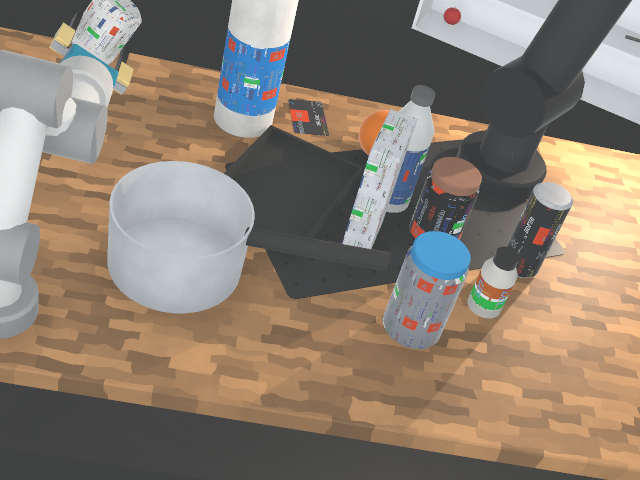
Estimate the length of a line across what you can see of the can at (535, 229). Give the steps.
True size ≈ 5.0 cm
Endpoints: (519, 221), (554, 238)
Apparent size = √((554 - 519)² + (238 - 221)²) = 39 px
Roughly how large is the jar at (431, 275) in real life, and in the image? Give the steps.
True size ≈ 14.8 cm
Endpoints: (401, 344), (450, 235)
Apparent size = √((450 - 401)² + (344 - 235)²) = 120 px
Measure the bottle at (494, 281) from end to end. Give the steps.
True size ≈ 9.8 cm
Endpoints: (480, 315), (510, 248)
Apparent size = √((510 - 480)² + (315 - 248)²) = 73 px
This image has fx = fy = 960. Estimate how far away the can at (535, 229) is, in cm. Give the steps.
Distance = focal length × true size / apparent size = 960 × 5.0 / 39 = 123.1 cm
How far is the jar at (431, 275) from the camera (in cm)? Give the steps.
Distance = focal length × true size / apparent size = 960 × 14.8 / 120 = 118.4 cm
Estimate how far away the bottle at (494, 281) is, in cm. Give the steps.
Distance = focal length × true size / apparent size = 960 × 9.8 / 73 = 128.9 cm
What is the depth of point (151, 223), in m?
1.230
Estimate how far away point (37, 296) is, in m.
1.069
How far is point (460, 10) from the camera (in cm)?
352.3
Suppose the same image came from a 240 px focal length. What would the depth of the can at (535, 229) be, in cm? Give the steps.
Distance = focal length × true size / apparent size = 240 × 5.0 / 39 = 30.8 cm
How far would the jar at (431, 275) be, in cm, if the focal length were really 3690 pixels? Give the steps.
Distance = focal length × true size / apparent size = 3690 × 14.8 / 120 = 455.1 cm
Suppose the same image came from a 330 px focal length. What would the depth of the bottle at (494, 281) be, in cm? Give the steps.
Distance = focal length × true size / apparent size = 330 × 9.8 / 73 = 44.3 cm
